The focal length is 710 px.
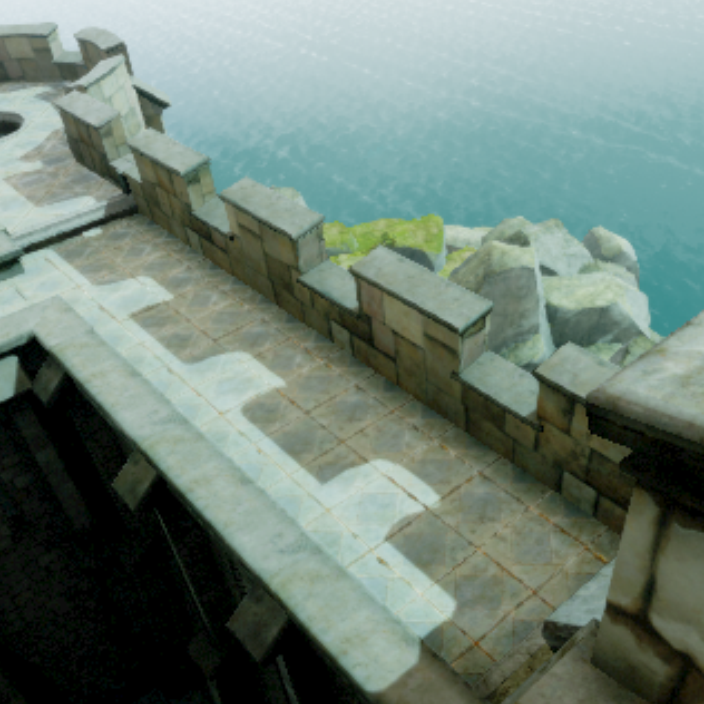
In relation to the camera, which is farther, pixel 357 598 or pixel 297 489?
pixel 297 489

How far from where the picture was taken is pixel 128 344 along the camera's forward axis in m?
13.1

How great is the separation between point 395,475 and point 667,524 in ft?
28.9

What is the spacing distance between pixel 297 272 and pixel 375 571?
576 cm

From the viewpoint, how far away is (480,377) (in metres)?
9.76

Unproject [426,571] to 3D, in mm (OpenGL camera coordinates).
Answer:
(937, -2730, -8457)

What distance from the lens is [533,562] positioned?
27.4 ft

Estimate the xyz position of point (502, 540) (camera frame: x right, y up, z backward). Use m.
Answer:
(1.92, -2.41, -8.69)

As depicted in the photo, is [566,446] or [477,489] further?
[477,489]

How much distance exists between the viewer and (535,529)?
8.77 meters

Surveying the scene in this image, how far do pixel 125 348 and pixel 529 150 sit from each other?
7247 centimetres

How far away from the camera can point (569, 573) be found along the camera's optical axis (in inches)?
322

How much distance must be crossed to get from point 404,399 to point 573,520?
3376 mm

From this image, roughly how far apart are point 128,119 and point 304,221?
37.3 ft

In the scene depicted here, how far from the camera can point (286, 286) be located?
1308 cm

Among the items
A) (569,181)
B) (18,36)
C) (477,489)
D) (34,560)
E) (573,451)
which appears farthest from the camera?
(569,181)

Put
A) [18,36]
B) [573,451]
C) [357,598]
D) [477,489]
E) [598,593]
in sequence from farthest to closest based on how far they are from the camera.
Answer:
[18,36]
[477,489]
[573,451]
[357,598]
[598,593]

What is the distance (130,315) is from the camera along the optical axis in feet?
45.7

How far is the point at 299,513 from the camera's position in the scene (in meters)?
9.44

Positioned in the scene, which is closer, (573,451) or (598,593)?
(598,593)

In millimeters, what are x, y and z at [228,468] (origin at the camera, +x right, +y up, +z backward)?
(-1610, -1597, -9432)

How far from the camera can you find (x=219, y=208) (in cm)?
1477

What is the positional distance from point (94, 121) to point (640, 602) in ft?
59.1
